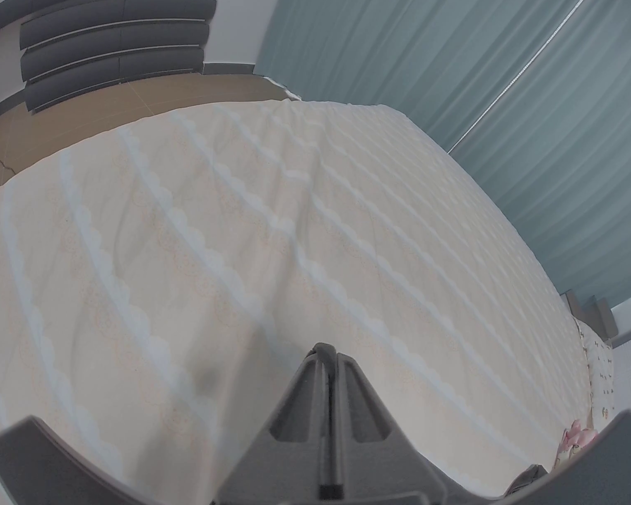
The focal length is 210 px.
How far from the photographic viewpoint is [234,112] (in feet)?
0.95

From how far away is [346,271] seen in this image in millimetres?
220

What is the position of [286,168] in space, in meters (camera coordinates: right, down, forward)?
(-0.038, -0.108, 0.266)

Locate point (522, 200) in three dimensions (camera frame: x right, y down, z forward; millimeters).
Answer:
(1191, -295, 902)

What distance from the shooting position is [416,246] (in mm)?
297

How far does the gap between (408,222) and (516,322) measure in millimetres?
338

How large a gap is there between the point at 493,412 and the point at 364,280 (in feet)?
0.88

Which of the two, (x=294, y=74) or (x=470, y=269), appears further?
(x=294, y=74)

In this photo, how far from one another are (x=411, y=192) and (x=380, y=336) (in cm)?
30.8

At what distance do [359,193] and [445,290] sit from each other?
0.621 ft

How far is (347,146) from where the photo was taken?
1.239 ft

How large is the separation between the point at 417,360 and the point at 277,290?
16.1 cm

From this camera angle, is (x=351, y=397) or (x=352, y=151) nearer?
(x=351, y=397)

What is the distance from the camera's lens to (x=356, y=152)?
1.246 ft

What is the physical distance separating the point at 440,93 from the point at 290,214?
129.2cm

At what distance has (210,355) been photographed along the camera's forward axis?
133mm

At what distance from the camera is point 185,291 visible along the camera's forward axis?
0.488 ft

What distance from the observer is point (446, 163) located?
2.218ft

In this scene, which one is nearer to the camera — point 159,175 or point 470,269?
point 159,175

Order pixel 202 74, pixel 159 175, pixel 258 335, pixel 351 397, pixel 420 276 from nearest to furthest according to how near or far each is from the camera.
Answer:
pixel 351 397, pixel 258 335, pixel 159 175, pixel 420 276, pixel 202 74

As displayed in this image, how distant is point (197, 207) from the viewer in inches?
7.37

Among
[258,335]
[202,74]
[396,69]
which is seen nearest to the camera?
[258,335]

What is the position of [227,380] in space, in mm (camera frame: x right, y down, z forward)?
(-60, 87, 128)
